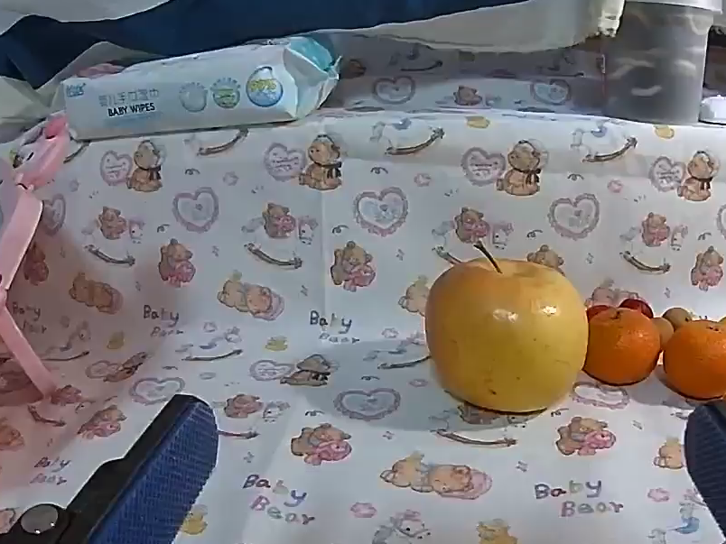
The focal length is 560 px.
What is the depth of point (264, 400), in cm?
29.5
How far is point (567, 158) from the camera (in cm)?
36.4
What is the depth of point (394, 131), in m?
0.36
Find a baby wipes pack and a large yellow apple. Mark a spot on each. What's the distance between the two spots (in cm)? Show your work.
Baby wipes pack: pixel (286, 78), depth ≈ 33.9 cm
Large yellow apple: pixel (507, 331), depth ≈ 26.6 cm
Offset in the image plane ≈ 19.9 cm
Depth offset = 33.9 − 26.6 = 7.3 cm
Distance = √(offset in the image plane² + depth offset²) = √(19.9² + 7.3²) = 21.2 cm
